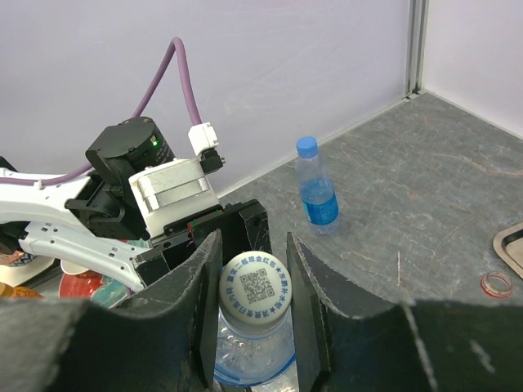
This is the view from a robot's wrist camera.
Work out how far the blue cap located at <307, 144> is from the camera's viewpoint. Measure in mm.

493 mm

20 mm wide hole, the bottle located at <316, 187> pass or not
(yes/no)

No

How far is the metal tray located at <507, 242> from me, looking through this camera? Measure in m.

0.527 m

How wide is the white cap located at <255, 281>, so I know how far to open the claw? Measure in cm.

1.9 cm

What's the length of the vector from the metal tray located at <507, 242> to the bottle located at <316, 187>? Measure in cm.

33.1 cm

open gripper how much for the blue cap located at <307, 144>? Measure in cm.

3.1 cm

